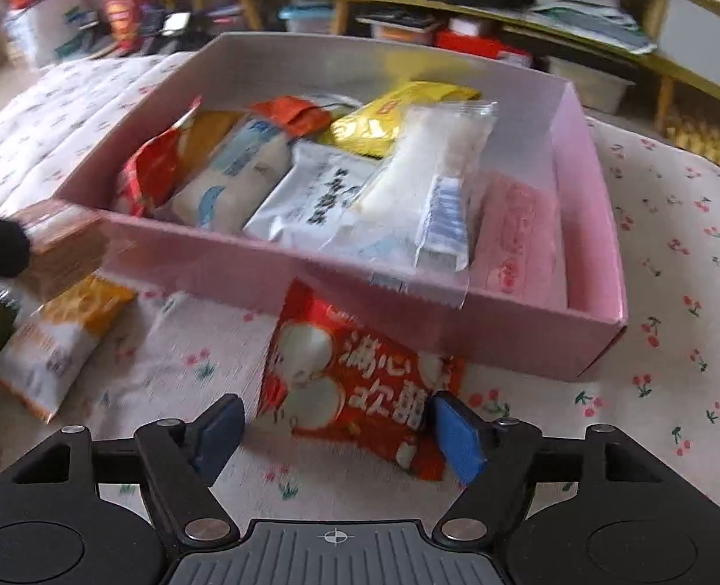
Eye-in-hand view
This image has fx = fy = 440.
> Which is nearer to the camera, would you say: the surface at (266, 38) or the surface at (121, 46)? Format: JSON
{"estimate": "surface at (266, 38)"}
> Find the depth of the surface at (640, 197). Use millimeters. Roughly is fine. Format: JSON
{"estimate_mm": 240}
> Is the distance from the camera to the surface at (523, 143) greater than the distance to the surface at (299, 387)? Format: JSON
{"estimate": true}
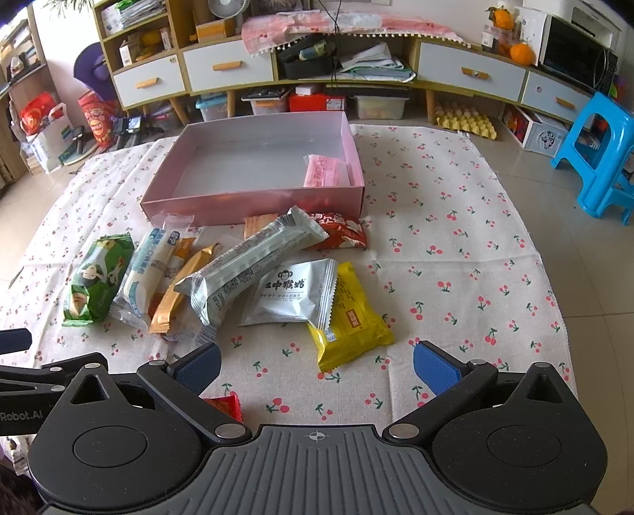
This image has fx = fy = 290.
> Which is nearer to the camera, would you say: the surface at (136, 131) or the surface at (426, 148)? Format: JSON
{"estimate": "surface at (426, 148)"}
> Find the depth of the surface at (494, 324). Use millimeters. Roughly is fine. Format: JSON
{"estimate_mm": 237}
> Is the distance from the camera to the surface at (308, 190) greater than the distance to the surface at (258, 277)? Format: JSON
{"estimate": true}
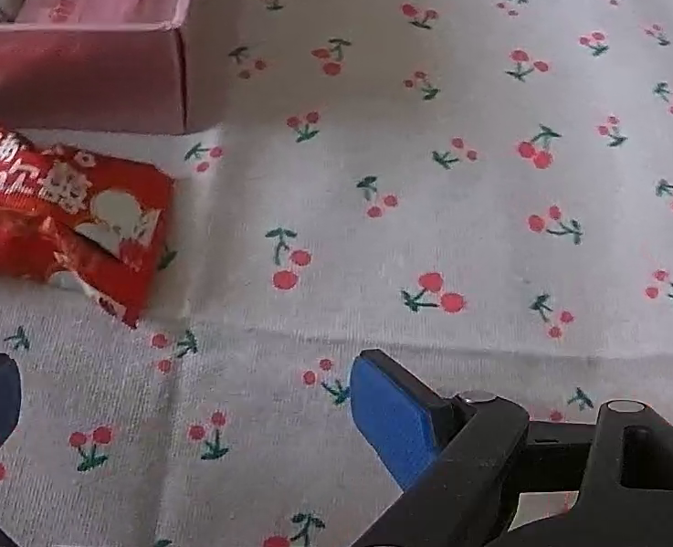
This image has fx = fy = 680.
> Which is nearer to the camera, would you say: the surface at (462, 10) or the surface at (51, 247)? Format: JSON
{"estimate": "surface at (51, 247)"}
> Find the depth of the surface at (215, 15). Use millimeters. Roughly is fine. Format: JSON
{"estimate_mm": 226}
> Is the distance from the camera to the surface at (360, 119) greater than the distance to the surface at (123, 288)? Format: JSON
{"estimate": true}
